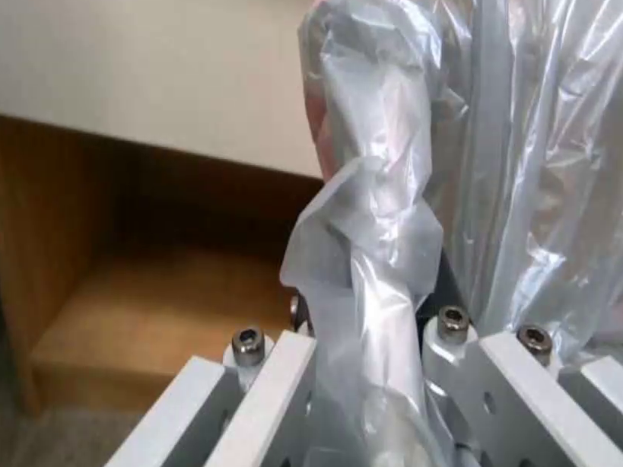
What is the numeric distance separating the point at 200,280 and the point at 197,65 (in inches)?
11.53

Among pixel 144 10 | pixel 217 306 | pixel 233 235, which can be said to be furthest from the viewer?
pixel 233 235

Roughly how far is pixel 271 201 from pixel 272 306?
0.575 feet

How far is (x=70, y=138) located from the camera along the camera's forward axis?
42.9cm

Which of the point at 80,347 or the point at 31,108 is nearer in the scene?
the point at 31,108

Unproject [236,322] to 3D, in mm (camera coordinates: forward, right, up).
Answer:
(484, -95, -85)

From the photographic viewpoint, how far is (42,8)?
0.262 metres

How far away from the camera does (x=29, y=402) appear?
16.91 inches

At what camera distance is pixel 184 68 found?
10.97 inches

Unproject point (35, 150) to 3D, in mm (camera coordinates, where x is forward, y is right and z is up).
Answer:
(374, -269, 61)

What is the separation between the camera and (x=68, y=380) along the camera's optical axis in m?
0.425

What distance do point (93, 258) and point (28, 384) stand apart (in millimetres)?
138

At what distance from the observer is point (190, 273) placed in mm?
530

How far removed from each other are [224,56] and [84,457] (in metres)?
0.363

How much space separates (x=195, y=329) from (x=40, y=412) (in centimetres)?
17.9

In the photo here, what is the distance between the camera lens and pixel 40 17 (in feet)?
0.867

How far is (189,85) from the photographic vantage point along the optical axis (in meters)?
0.284

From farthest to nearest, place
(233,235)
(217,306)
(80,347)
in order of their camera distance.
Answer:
(233,235), (217,306), (80,347)

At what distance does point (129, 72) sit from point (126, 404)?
0.987ft

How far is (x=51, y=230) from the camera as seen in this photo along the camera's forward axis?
0.418m

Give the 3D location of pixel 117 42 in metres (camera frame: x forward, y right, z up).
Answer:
(0.271, -0.139, 0.103)

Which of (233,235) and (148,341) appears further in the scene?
(233,235)

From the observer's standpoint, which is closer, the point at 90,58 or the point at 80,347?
the point at 90,58
